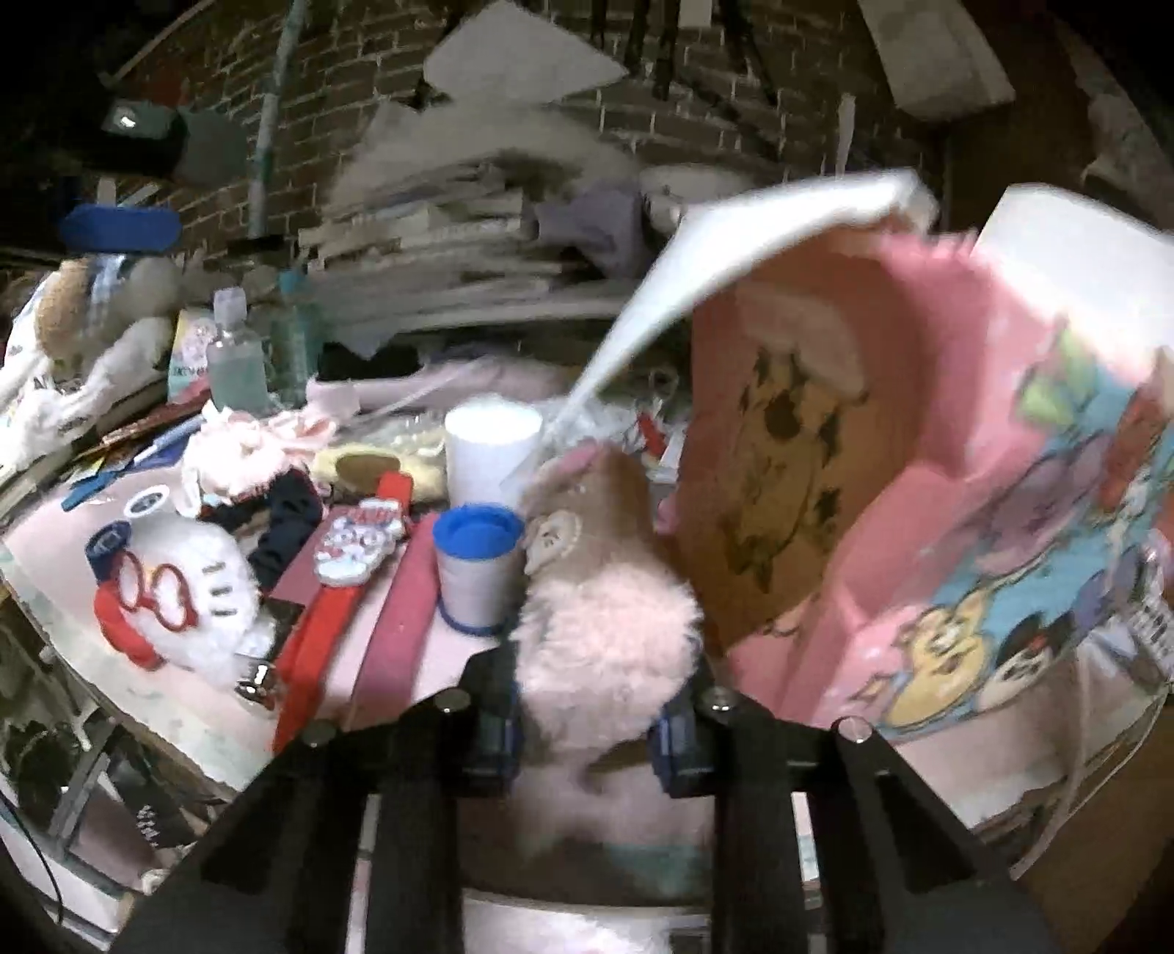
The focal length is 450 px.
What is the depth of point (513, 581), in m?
0.137
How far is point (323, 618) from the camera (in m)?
0.119
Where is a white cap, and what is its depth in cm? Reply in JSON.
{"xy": [230, 306], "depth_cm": 22.9}
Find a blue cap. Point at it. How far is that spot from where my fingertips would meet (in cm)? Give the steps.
Where the fingertips would meet: at (590, 620), depth ≈ 12.9 cm
Blue cap: at (475, 531), depth ≈ 13.9 cm
Forward = object depth - fingertip depth = 13.9 - 12.9 = 1.0 cm
Right of the fingertips ≈ -3.6 cm
Down from the fingertips ≈ -2.5 cm
Total distance = √(forward² + right² + down²) = √(1.0² + (-3.6)² + (-2.5)²) = 4.5 cm
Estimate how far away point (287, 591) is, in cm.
12.3
